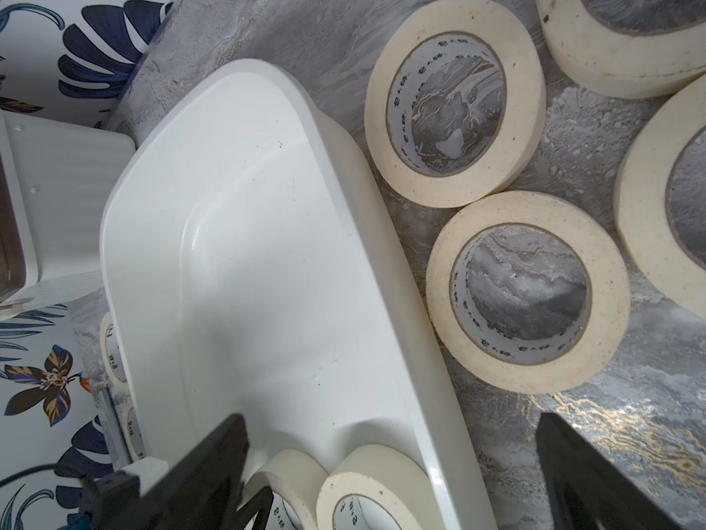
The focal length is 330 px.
- What horizontal-and-vertical displacement aligns the gripper with the roll at pixel 455,99, in millimeters? Tell me briefly.
- 41 millimetres right and 70 millimetres up, then it's aligned.
- Given the gripper's current pointing direction, how far ahead of the fingertips is the roll at pixel 455,99, in millimeters? Tell me briefly.
- 195 millimetres along the approach axis.
- What's the lateral misalignment of the shallow off-white plastic storage box at pixel 268,306 relative to the jaws, in millimeters? Tell me briefly.
- Approximately 138 millimetres left.
- tcp to the shallow off-white plastic storage box at pixel 268,306 along the approach axis, how far
Use millimeters. Tell me briefly.
- 225 millimetres ahead.
